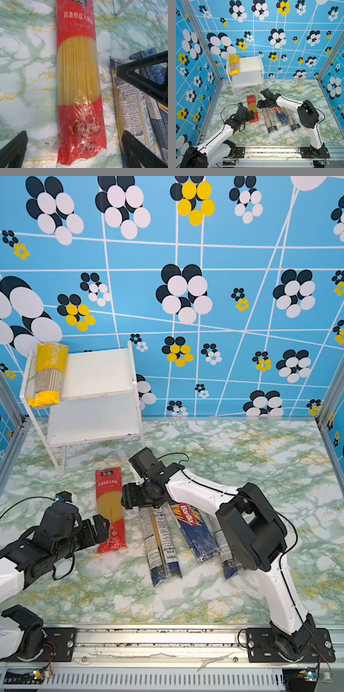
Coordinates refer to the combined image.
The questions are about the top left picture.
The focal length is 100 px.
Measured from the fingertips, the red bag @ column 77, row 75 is 8.7 cm away.
